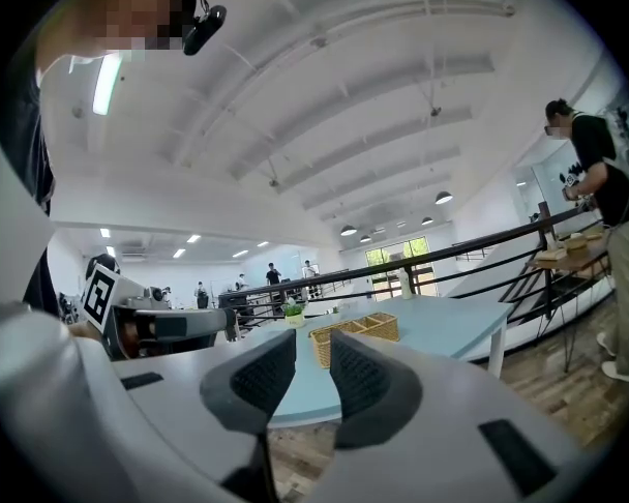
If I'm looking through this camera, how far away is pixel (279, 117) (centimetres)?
217 centimetres
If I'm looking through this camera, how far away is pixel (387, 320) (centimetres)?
49 centimetres
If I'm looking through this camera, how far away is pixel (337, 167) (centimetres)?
390 centimetres
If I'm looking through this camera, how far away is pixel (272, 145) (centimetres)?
268 centimetres
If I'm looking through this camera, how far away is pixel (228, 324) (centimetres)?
15 centimetres
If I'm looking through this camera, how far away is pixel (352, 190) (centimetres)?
478 centimetres
